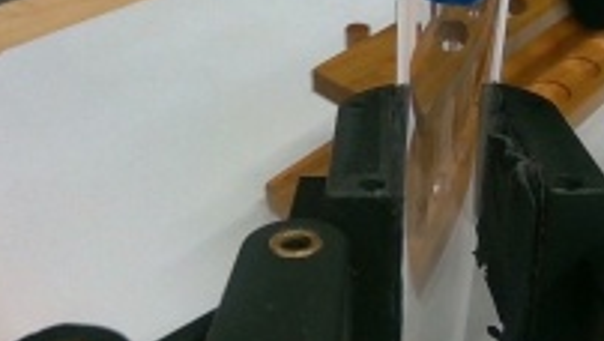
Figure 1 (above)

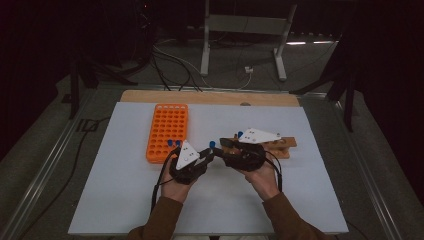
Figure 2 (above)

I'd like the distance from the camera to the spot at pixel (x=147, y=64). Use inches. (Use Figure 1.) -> 14.3in
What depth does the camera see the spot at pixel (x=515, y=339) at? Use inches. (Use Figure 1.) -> 3.2in
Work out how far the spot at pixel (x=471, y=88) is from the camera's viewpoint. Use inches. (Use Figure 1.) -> 2.9in
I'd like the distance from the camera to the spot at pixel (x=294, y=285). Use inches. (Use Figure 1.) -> 2.6in
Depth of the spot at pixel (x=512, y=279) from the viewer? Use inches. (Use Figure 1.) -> 3.1in
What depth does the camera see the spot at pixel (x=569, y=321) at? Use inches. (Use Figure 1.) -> 3.0in
